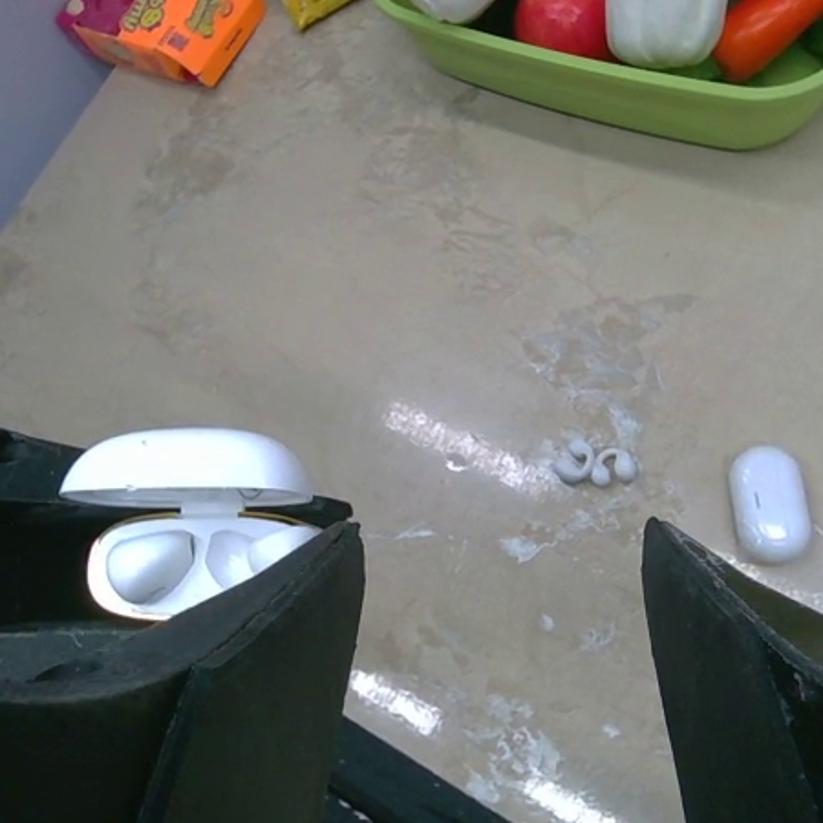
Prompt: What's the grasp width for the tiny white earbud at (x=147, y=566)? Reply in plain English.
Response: Measured across, the tiny white earbud at (x=147, y=566) comes to 1.7 cm.

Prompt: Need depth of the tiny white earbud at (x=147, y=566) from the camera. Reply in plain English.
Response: From the viewpoint of this photo, the tiny white earbud at (x=147, y=566) is 15.0 cm away.

